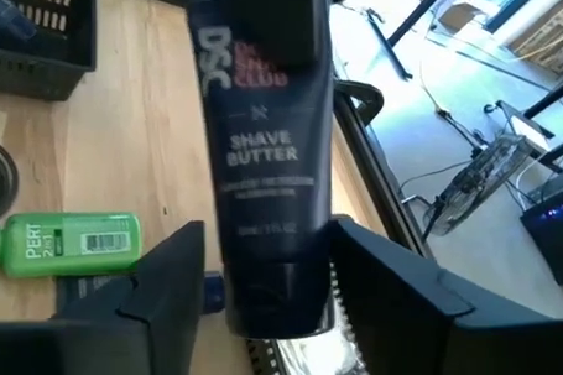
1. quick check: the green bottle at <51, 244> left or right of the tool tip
I'm going with left.
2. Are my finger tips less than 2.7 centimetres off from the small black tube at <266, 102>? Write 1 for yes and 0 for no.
0
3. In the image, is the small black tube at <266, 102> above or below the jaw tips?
In the image, the small black tube at <266, 102> is above the jaw tips.
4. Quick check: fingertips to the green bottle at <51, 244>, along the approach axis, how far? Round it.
Roughly 11 centimetres.
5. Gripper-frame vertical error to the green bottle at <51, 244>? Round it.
Jog 7 centimetres down.
